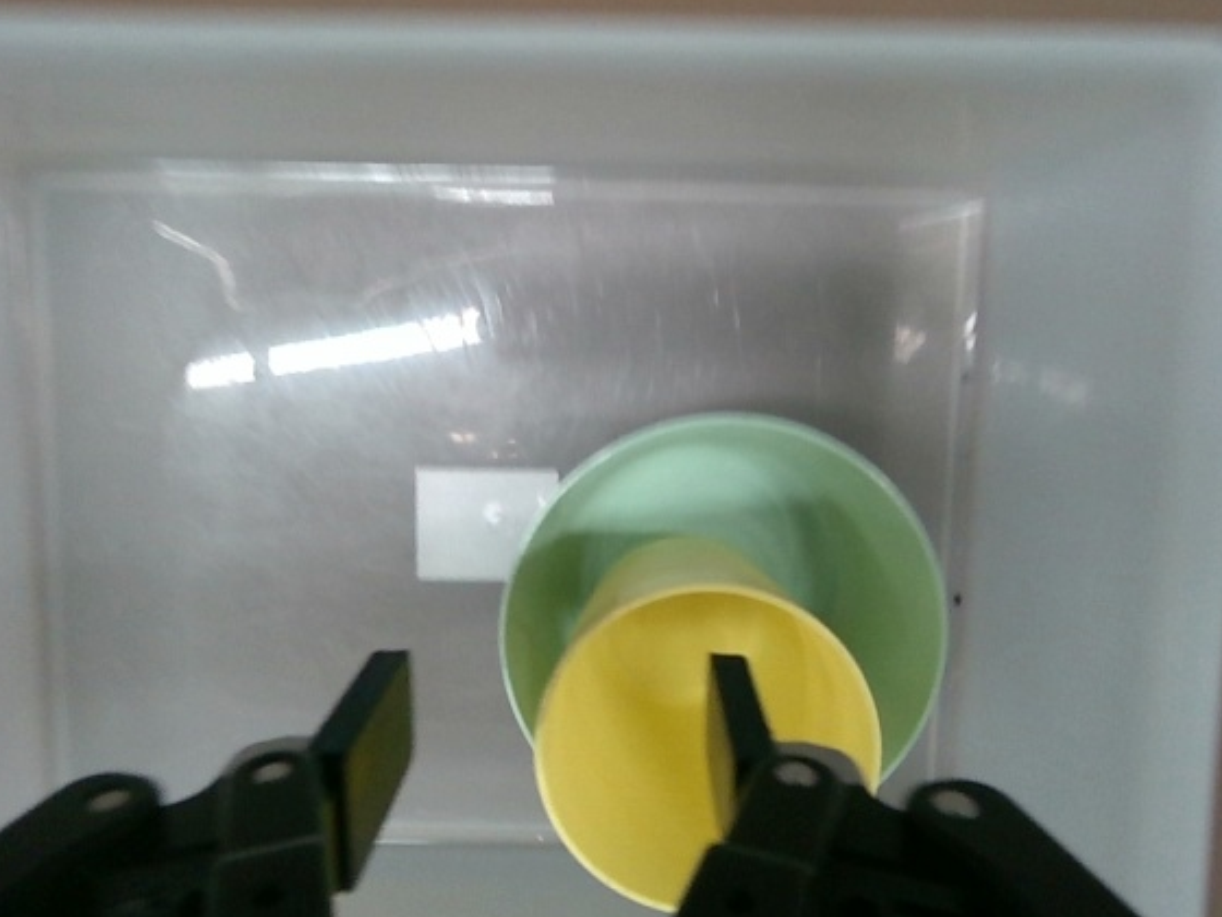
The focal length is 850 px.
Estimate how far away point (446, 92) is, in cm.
19.0
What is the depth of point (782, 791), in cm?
11.0
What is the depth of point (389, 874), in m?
0.28
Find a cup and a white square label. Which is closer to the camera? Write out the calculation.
Cup: pixel (657, 743), depth ~ 24.1 cm
White square label: pixel (476, 527), depth ~ 26.9 cm
Depths: 24.1 < 26.9
Answer: cup
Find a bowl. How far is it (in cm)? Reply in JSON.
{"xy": [777, 507], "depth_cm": 26.5}
